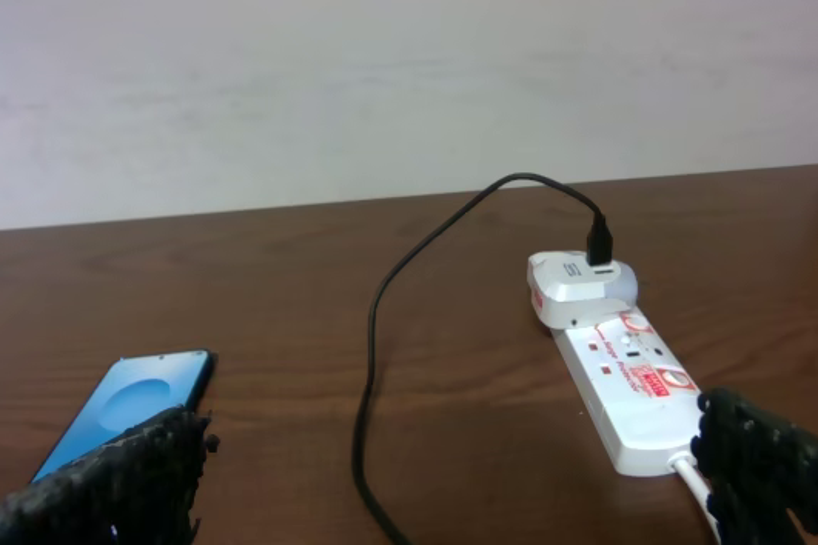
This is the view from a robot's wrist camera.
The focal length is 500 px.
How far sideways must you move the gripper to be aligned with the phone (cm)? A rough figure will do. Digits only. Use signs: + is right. -20
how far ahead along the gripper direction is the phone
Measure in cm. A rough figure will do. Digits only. 20
